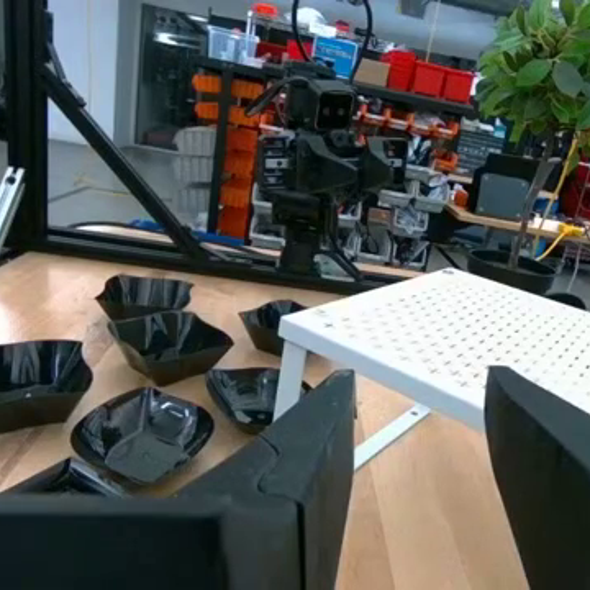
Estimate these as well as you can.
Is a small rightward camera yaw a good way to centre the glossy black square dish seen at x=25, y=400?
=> no
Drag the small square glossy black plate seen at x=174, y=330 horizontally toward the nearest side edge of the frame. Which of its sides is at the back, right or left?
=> right
